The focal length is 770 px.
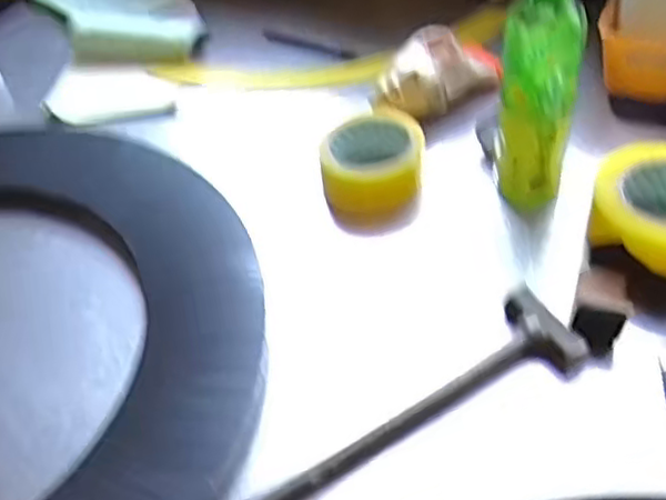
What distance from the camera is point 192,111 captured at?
0.855 meters

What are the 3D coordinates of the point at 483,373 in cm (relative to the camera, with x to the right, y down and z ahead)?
(11.3, 9.3, 57.1)

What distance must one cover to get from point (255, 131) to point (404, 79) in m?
0.177

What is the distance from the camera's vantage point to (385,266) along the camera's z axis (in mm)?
750

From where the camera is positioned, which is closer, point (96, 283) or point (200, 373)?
point (200, 373)

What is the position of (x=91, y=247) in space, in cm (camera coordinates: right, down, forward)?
(-21.7, -0.3, 70.0)

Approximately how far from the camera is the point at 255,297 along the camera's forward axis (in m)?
0.600

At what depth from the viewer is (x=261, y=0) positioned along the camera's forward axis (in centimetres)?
104.1

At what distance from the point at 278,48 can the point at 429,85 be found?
26.2 cm

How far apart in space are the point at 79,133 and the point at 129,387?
13.69 inches

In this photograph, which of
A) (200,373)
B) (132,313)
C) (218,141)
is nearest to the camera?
(200,373)

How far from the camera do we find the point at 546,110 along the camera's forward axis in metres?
0.620

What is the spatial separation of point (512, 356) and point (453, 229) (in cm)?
19.9

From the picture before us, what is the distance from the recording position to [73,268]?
2.260 feet

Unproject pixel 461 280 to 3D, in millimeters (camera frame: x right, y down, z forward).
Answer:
(123, 29, 731)

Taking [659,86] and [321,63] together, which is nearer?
[659,86]

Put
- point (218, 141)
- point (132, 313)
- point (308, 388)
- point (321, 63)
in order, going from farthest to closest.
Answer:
1. point (321, 63)
2. point (218, 141)
3. point (308, 388)
4. point (132, 313)

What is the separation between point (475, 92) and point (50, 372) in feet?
1.618

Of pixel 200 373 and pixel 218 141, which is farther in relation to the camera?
pixel 218 141

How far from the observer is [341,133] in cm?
72.8

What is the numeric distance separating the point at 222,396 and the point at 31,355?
0.183m

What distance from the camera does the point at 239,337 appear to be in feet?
1.879

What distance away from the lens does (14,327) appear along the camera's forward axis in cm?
65.2
